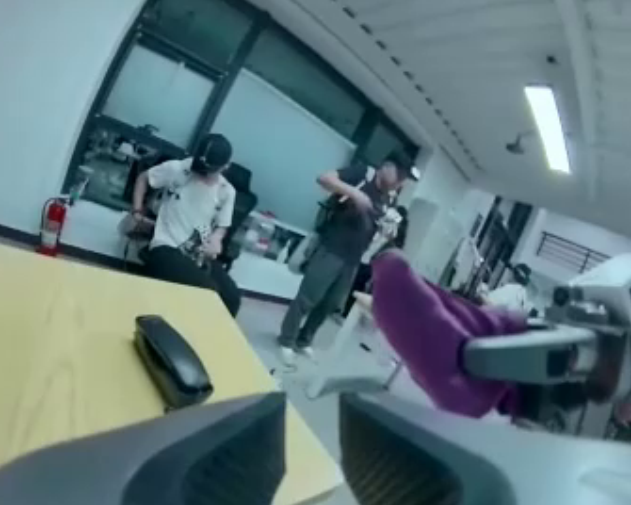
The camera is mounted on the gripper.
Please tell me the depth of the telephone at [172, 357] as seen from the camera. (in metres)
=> I'd estimate 0.35 metres.
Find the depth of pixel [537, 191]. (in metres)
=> That's 3.57 metres.
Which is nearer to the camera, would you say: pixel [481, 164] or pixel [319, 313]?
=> pixel [319, 313]
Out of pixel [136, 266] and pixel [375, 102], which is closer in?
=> Pixel [136, 266] is closer to the camera.
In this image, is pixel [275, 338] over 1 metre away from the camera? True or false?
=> true
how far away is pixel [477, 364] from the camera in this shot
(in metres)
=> 0.17 metres.
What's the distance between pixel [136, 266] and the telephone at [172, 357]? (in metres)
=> 2.14 metres
